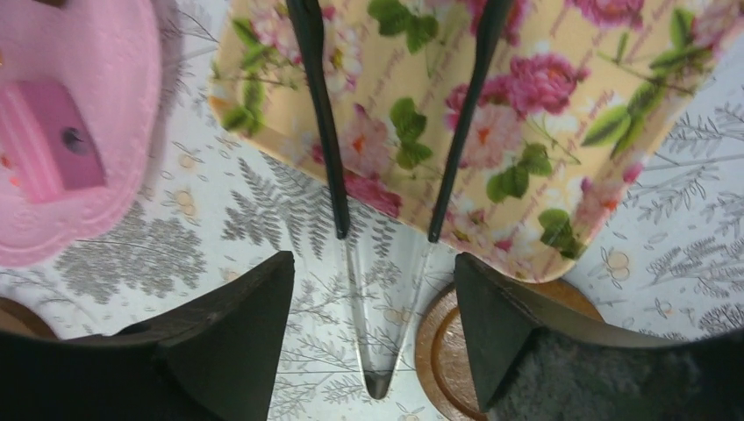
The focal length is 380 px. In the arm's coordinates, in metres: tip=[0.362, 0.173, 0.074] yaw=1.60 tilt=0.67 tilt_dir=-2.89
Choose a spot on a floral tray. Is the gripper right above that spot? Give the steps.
Floral tray: at (603, 63)
Where the gripper would land: (396, 219)
Gap right in the image ~ 0.098 m
Gap up in the image ~ 0.080 m
Image right, in the arm's axes = (cos(yaw), sin(yaw)) = (cos(1.60), sin(1.60)) = (-0.029, 1.000)
Image up, in the arm's axes = (-sin(yaw), cos(yaw)) = (-1.000, -0.029)
Move = gap right * image right + gap up * image up = 0.098 * (-0.029, 1.000) + 0.080 * (-1.000, -0.029) = (-0.083, 0.096) m
New position = tip + move = (0.362, 0.173) + (-0.083, 0.096) = (0.279, 0.269) m
Length of the move = sqrt((-0.083)**2 + 0.096**2) = 0.127 m
Lined up (within 0.02 m)? 0.127 >= 0.02, so no
